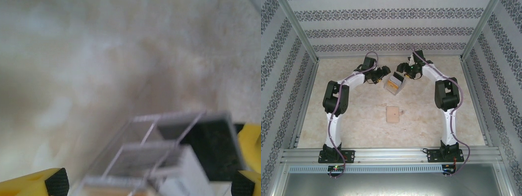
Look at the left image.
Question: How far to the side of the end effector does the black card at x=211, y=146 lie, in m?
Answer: Roughly 0.05 m right for the black card at x=211, y=146.

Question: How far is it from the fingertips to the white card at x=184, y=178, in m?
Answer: roughly 0.04 m

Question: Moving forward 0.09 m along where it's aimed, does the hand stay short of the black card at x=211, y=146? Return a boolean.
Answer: false

